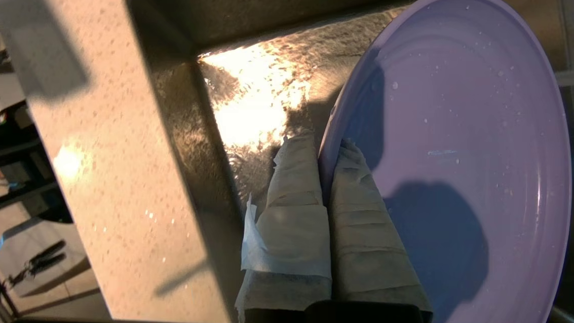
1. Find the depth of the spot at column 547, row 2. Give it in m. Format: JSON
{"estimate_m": 0.342}
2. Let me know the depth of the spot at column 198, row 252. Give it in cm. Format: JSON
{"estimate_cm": 29.2}
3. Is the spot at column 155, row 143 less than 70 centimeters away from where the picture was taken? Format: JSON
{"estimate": true}
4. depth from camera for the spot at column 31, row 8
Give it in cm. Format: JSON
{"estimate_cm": 25.8}
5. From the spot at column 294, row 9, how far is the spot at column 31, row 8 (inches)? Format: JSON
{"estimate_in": 11.4}
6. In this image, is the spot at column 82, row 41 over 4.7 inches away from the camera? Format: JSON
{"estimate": true}
